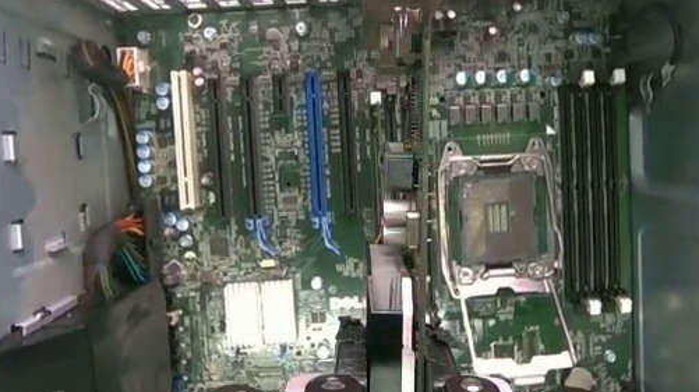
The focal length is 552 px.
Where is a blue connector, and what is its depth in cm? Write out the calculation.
Pixel: (314, 144)
Endpoints: (306, 72), (327, 249)
Size in the image = √((327 − 306)² + (249 − 72)²) = 178 px
Physical size ≈ 11.2 cm
Depth = focal length × physical size / size in the image = 552 × 11.2 / 178 = 34.7 cm
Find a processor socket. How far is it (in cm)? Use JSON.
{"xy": [500, 217], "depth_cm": 36.1}
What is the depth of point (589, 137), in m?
0.361
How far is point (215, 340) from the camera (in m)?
0.360
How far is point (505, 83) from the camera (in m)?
0.358
